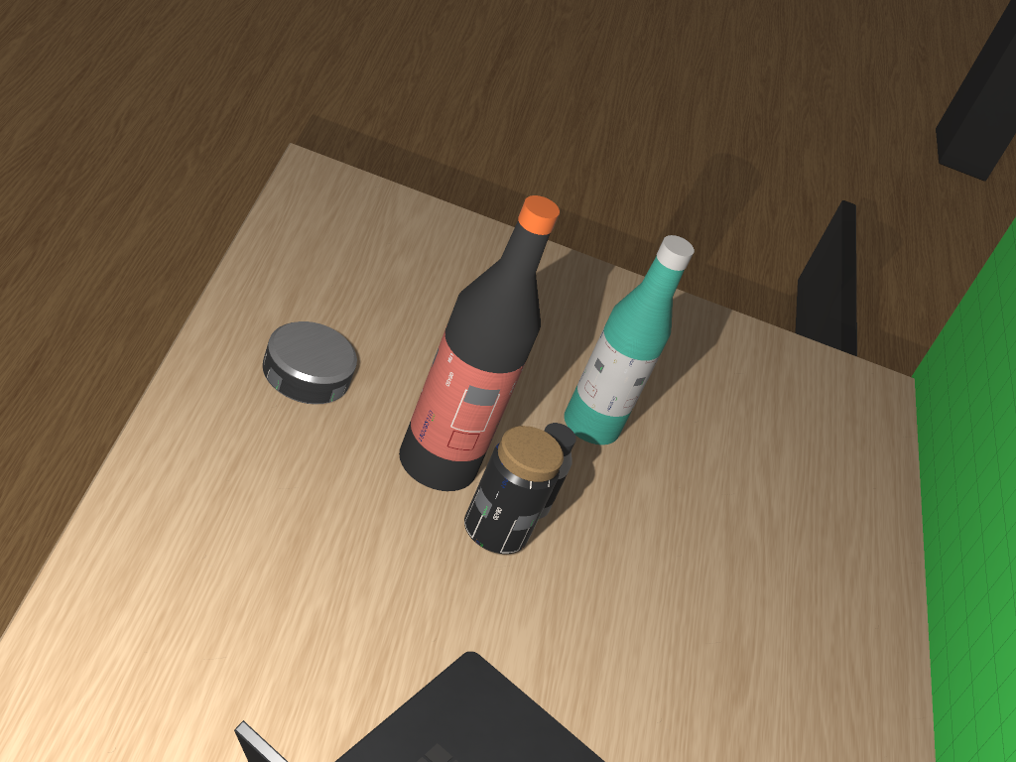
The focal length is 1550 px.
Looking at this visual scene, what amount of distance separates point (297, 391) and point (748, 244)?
200.8cm

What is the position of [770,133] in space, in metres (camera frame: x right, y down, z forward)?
(0.626, -0.590, 3.692)

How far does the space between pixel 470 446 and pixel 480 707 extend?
0.252 meters

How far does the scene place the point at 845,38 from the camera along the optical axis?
424.4 cm

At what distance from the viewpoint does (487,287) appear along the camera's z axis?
1296mm

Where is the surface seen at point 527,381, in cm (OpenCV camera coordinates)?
(2.0, 0.1, 157.4)

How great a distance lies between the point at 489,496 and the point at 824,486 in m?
0.428

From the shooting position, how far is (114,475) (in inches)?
51.50

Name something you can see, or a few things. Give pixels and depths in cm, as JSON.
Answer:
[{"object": "jar", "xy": [514, 489], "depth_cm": 132.4}, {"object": "bottle", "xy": [479, 359], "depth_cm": 131.7}]

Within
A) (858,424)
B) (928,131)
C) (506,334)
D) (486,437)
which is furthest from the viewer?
(928,131)

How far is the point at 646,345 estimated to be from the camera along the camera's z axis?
1.453 m

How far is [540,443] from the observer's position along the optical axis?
4.392ft

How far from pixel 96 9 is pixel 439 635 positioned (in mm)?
2247

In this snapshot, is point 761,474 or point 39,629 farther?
point 761,474

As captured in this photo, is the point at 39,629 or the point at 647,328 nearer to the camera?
the point at 39,629

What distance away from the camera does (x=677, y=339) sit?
5.609 feet

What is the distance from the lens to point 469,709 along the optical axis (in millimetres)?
1229

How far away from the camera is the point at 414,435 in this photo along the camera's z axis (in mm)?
1401
